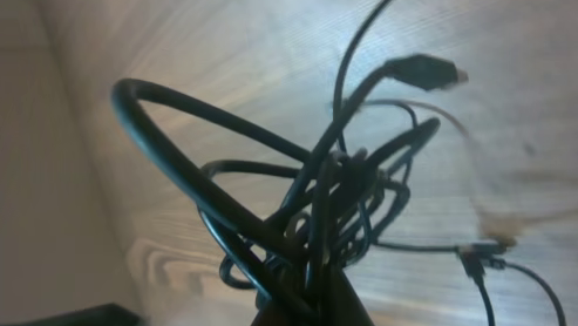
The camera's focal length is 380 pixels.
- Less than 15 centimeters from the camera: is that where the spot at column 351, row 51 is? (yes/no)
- no
